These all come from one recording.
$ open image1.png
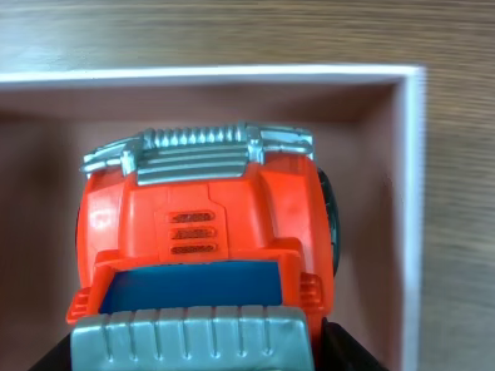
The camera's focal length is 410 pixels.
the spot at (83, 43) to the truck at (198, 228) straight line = 173 millimeters.
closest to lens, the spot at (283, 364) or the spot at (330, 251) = The spot at (283, 364).
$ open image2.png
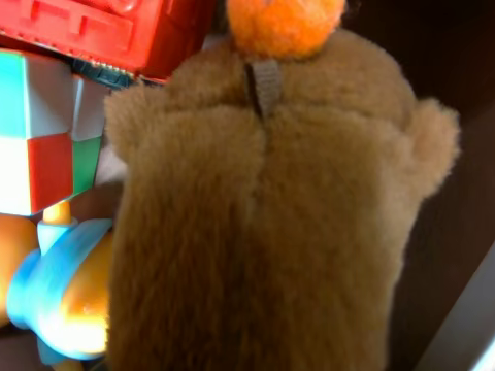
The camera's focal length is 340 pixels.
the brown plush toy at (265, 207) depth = 55 millimeters.
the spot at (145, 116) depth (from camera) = 62 millimeters.
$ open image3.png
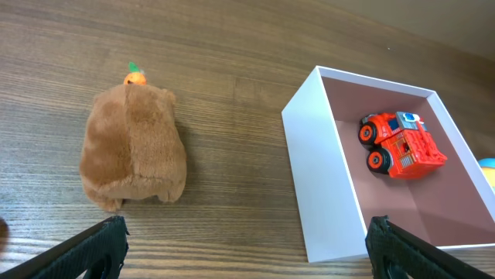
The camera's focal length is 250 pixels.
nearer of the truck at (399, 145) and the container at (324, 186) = The container.
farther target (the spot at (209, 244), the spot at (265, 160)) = The spot at (265, 160).
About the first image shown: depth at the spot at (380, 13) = 197 millimeters.
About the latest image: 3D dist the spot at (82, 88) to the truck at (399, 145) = 376 millimeters.
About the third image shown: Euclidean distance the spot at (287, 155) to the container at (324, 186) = 86 millimeters.
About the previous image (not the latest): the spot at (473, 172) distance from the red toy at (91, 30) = 117 millimeters.
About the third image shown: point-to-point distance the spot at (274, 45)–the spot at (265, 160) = 214 millimeters.
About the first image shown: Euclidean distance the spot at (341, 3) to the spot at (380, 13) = 19 millimeters.
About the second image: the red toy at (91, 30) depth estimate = 78 millimeters.
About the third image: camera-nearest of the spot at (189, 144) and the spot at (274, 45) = The spot at (189, 144).
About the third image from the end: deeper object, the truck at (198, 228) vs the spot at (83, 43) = The spot at (83, 43).
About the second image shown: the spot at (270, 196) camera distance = 56 millimeters.
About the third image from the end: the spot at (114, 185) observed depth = 90 millimeters.
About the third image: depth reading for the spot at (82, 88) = 270 millimeters.
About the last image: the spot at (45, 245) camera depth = 196 millimeters.
